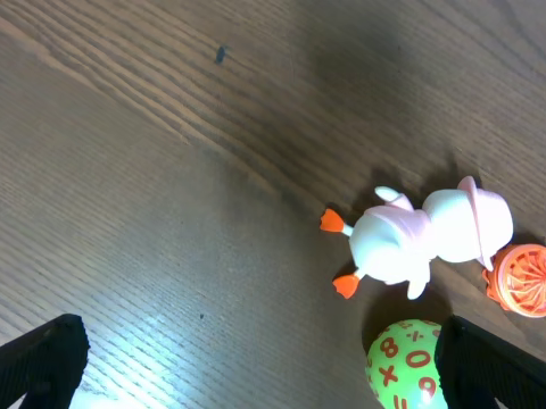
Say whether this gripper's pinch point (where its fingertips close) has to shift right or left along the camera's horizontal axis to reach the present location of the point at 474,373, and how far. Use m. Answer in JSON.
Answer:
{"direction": "right", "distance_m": 0.050}

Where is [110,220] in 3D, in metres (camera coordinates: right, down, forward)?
(-0.117, 0.012, 0.261)

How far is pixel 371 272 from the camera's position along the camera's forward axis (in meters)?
0.253

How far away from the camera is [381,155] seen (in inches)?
11.47

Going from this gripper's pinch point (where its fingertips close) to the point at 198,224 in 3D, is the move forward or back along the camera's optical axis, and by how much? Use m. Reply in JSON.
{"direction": "forward", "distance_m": 0.174}

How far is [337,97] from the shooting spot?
0.291 m

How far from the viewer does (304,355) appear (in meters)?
0.270

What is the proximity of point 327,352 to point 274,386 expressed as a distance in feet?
0.148

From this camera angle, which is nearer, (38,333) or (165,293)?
(38,333)

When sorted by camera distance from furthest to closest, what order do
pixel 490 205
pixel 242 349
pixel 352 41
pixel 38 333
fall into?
pixel 352 41 → pixel 242 349 → pixel 490 205 → pixel 38 333

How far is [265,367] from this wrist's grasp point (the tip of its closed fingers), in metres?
0.190

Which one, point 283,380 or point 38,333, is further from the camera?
point 283,380

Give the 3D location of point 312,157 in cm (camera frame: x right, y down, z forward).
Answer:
(2.9, -3.6, 28.4)

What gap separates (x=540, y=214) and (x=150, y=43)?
1.100ft

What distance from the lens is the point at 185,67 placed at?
0.913ft

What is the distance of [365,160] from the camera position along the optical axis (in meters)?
0.289

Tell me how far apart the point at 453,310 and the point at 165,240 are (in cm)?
22.4

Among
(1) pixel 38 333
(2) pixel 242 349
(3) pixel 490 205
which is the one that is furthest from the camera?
(2) pixel 242 349

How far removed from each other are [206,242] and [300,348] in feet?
0.339

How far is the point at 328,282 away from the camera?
0.277 metres

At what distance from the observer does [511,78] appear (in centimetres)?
31.2

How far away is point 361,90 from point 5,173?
10.76 inches

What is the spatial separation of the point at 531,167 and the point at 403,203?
134mm

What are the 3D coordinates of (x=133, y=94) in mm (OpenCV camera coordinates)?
(-105, -82, 271)

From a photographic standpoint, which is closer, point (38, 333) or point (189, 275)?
point (38, 333)

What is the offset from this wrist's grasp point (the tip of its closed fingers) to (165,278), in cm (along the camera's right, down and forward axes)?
(-7.2, 2.0, 16.7)

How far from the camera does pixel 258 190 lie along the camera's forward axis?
27.7cm
